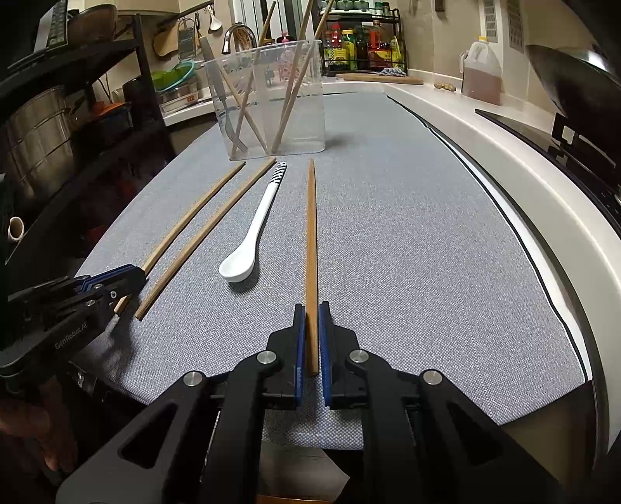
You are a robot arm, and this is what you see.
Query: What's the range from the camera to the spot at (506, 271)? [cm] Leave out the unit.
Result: 13.0
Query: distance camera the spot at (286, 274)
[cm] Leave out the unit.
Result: 15.4
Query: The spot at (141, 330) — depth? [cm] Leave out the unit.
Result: 12.9
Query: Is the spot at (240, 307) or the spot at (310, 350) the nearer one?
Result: spot at (310, 350)
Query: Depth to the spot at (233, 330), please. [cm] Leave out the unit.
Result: 12.8
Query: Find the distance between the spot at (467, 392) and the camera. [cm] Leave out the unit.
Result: 8.4
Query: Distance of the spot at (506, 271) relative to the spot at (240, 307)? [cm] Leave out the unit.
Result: 18.8
